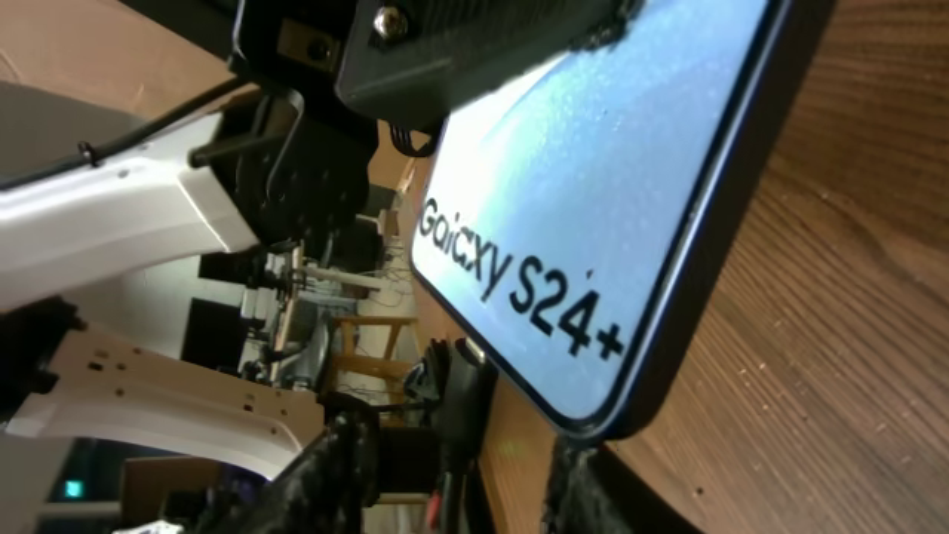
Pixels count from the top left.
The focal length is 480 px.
(1) With depth held fixed, what translation aligns the gripper with the phone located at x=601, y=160? Reply in plain English.
Solution: You point straight at the phone after moving 0.017 metres right and 0.058 metres up.
